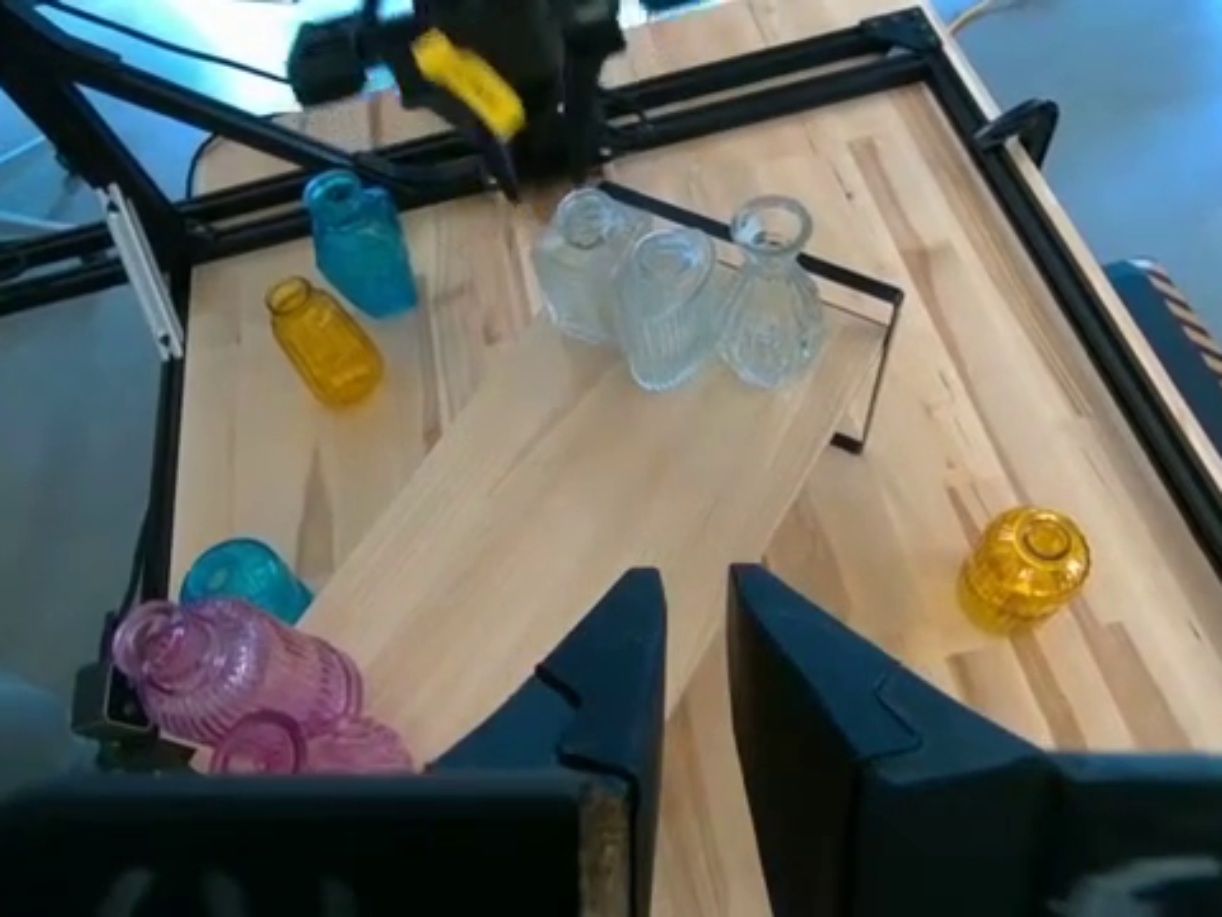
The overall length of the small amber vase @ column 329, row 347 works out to 113 millimetres.
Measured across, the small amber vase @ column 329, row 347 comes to 57 millimetres.
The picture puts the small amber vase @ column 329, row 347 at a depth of 646 millimetres.
